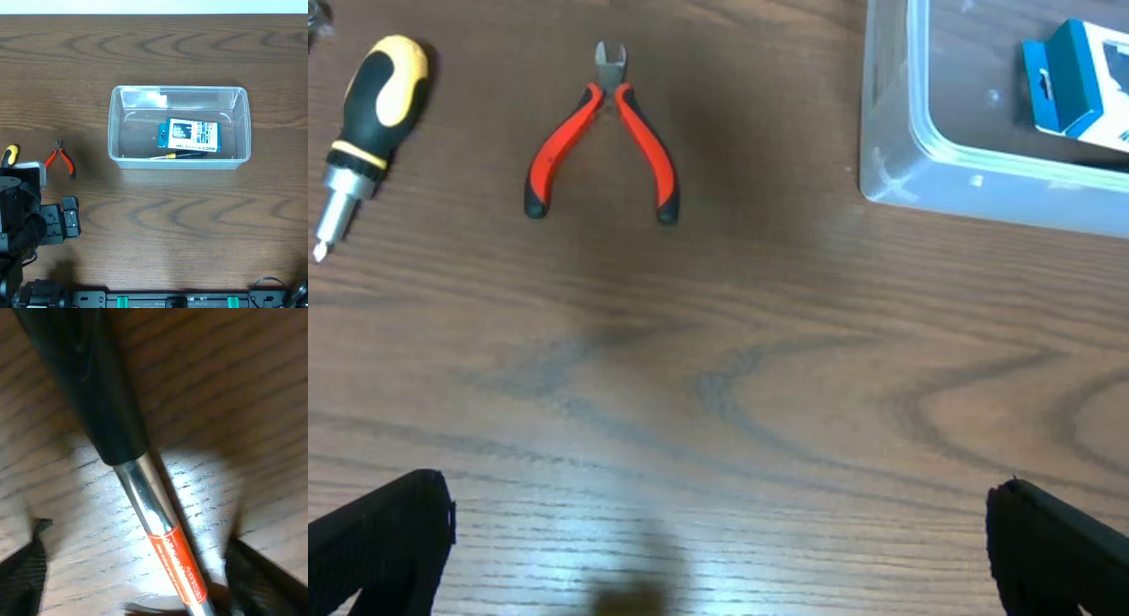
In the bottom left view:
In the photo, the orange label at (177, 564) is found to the right of the gripper.
